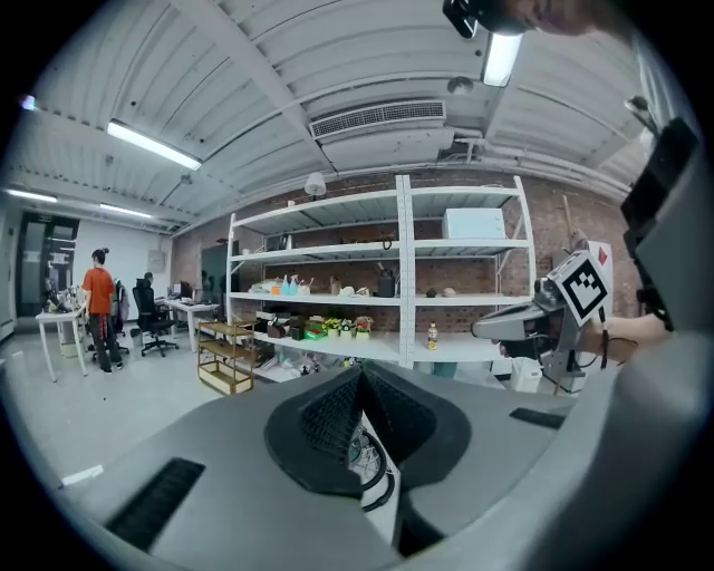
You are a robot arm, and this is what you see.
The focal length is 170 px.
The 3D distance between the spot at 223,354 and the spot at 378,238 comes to 2.0m.
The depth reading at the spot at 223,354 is 1.3m.
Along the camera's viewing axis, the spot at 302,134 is 1.3m out.
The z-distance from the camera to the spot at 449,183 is 1.7m.
